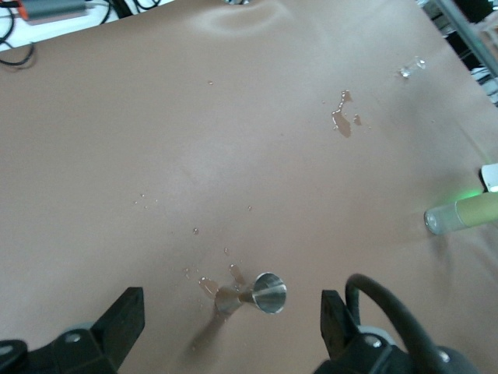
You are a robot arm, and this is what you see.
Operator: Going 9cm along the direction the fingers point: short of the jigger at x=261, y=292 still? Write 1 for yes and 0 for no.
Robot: 1
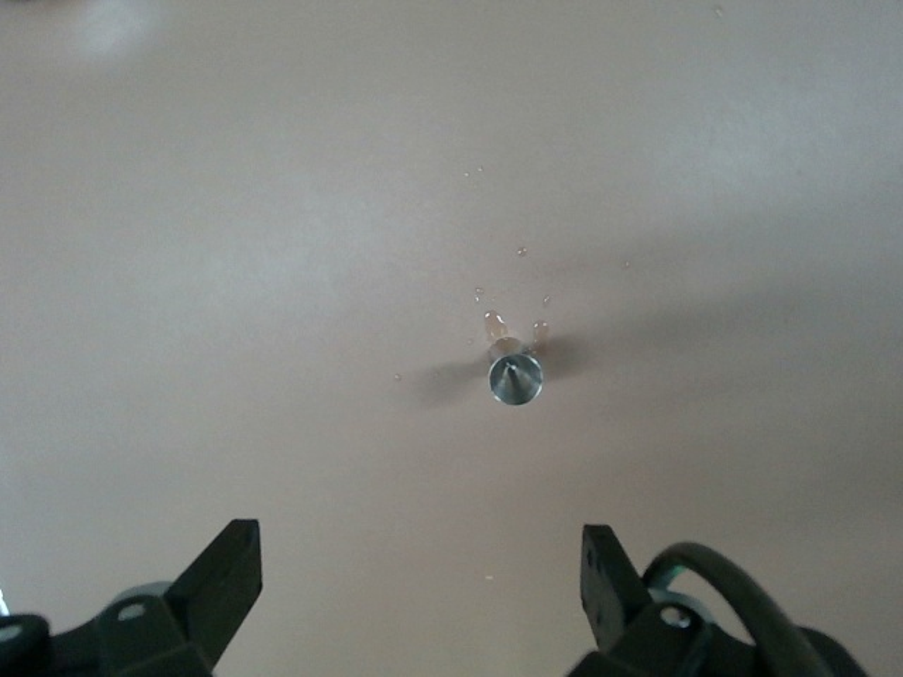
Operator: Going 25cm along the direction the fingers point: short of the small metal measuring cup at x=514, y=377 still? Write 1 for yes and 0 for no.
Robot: 1
